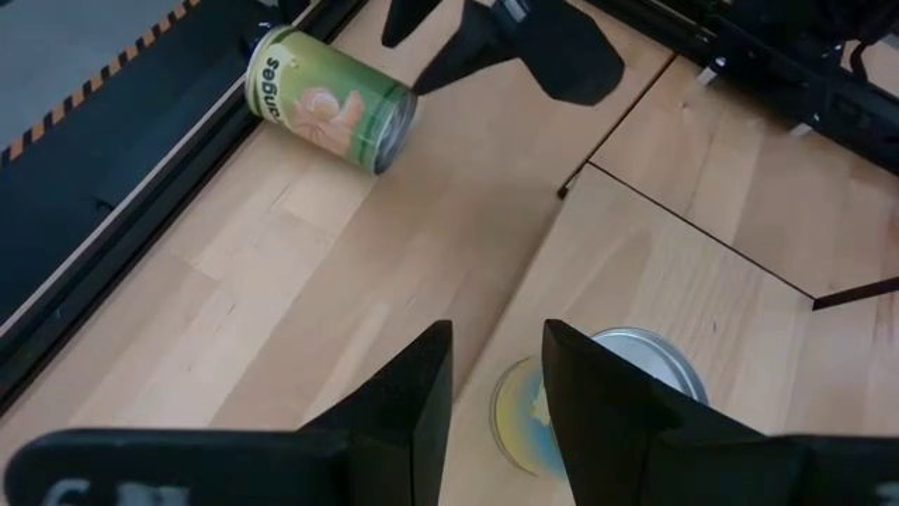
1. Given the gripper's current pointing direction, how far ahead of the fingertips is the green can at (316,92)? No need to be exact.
22 centimetres.
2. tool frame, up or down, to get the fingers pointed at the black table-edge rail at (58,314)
Move down.
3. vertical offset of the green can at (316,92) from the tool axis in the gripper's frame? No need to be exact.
The gripper should go 6 centimetres up.
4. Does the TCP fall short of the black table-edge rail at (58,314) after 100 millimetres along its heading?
Yes
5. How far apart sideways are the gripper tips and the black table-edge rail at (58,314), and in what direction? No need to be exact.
Something like 25 centimetres to the left.
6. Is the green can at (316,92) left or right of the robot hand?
I'd say left.
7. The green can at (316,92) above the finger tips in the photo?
Yes.
